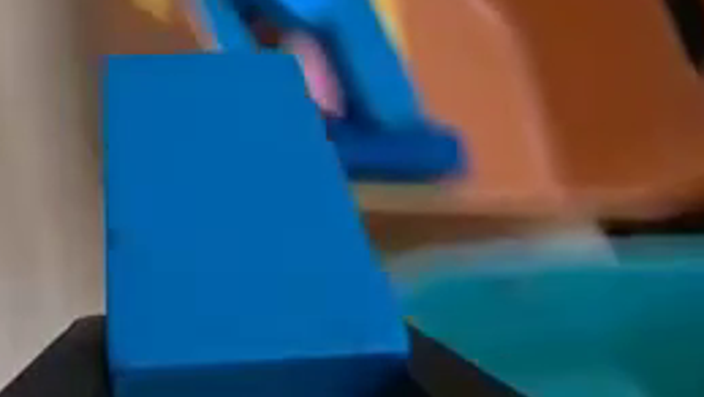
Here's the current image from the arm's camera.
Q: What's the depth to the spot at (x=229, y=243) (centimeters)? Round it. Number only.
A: 10
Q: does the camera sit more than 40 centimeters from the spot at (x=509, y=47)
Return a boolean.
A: true
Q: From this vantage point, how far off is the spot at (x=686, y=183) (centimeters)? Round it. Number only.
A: 40
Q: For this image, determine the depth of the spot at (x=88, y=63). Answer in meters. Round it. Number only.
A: 0.35
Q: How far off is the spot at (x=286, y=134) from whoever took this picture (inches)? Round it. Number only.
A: 5
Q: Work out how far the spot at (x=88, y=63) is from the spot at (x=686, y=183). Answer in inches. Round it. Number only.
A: 10
